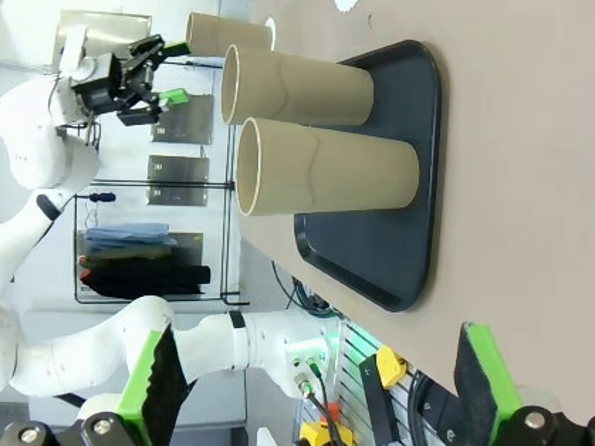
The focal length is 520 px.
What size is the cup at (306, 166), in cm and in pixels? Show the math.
True size: about 16.9 cm
Opposite edges: (237, 166), (418, 166)
Size in pixels = 418 - 237 = 181 px
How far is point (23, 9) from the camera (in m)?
3.738
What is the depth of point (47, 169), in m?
0.700
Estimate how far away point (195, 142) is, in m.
4.155
